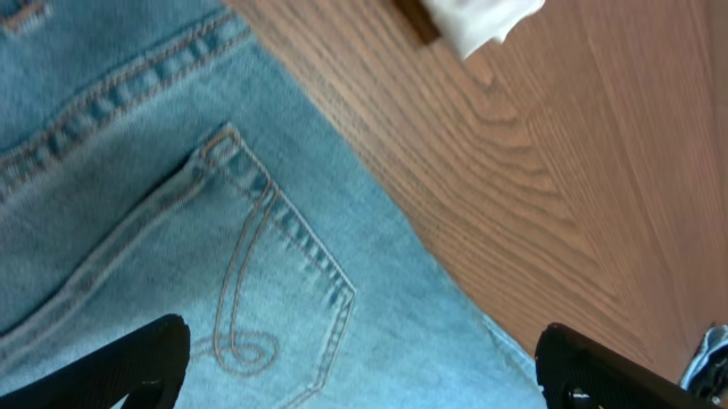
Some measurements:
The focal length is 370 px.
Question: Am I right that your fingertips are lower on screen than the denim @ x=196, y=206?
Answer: Yes.

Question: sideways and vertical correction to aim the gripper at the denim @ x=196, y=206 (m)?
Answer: Slide 0.069 m to the left and 0.005 m up.

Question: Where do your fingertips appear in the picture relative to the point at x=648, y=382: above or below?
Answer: In the picture, the fingertips are above the point at x=648, y=382.

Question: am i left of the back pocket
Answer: No.

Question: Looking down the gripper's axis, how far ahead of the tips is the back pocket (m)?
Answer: Still 0.067 m.

